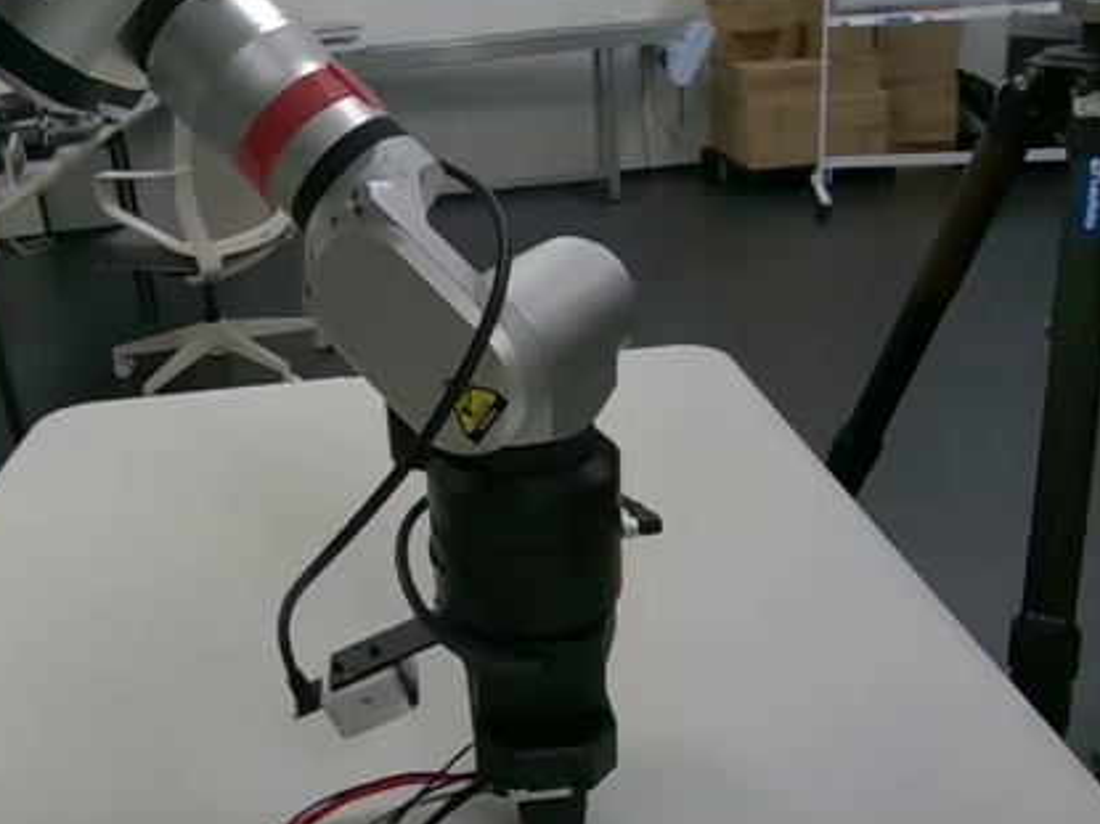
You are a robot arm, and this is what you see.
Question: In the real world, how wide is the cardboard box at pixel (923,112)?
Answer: 0.330 m

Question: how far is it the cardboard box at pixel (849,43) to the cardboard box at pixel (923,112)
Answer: 0.536 m

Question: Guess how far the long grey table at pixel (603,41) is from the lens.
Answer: 4.961 m

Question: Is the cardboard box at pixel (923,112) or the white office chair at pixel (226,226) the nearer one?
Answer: the white office chair

